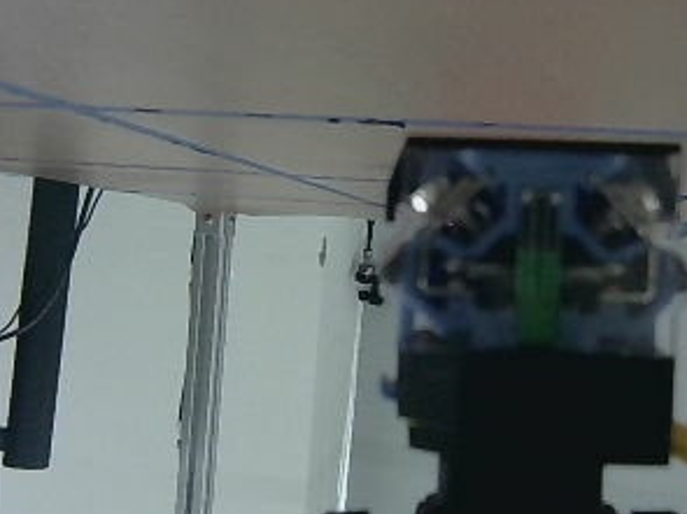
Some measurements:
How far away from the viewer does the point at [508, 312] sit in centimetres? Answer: Depth: 12.6 centimetres.
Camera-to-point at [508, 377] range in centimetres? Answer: Somewhere near 12.7 centimetres.
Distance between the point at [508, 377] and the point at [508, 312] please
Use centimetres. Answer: 0.8 centimetres or so.
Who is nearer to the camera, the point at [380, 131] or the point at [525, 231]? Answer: Going with the point at [525, 231].
